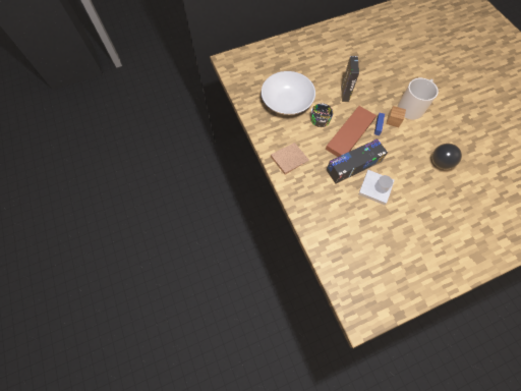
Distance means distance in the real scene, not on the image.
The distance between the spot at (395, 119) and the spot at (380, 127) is 5.3 centimetres.
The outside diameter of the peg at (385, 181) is 3.8 centimetres.
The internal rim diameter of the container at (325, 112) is 6.2 centimetres.
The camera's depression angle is 66 degrees.
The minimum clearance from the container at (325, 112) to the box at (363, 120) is 3.9 centimetres.
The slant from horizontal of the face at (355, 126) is 0 degrees.
